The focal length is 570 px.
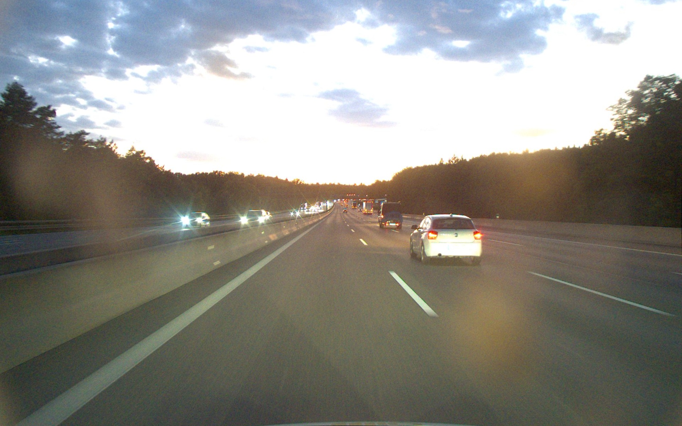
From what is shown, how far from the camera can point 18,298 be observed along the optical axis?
5.84 meters

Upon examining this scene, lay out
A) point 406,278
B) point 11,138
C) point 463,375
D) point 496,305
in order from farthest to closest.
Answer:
point 11,138 > point 406,278 > point 496,305 > point 463,375

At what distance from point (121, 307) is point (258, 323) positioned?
2158 millimetres

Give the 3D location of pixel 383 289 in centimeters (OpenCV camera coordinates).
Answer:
(71, 147, 1098)

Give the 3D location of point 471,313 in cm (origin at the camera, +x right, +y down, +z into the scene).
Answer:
(185, 148, 850)

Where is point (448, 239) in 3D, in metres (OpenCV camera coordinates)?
(2.73, 0.75, 15.33)

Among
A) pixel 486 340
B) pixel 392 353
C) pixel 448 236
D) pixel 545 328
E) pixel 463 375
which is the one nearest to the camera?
pixel 463 375

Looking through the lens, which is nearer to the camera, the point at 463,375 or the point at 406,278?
the point at 463,375

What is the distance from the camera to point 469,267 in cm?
1531

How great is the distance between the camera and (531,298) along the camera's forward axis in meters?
9.96

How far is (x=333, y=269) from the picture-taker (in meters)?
14.7

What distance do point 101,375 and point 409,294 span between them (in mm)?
6076

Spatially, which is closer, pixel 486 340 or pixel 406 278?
pixel 486 340

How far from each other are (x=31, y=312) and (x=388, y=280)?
7635 mm

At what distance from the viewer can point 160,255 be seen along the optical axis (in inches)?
421

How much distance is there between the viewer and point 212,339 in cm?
677

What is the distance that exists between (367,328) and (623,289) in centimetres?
587

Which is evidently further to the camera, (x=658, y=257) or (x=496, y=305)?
(x=658, y=257)

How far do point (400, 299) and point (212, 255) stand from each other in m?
6.94

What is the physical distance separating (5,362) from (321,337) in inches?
127

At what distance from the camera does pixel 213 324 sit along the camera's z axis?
24.9ft

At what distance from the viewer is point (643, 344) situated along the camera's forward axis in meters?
6.61

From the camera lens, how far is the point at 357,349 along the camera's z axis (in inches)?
248
